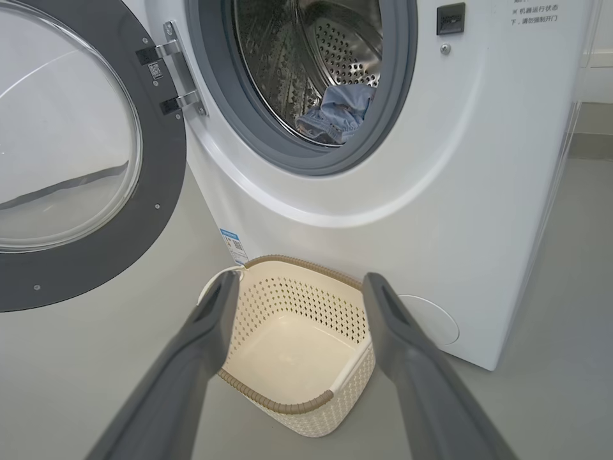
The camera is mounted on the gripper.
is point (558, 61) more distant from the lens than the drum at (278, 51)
No.
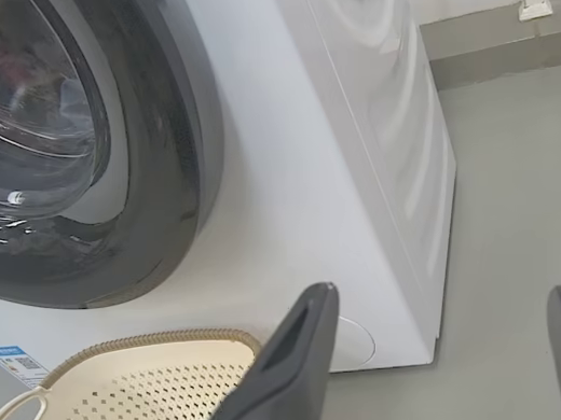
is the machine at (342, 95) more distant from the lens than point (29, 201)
No.
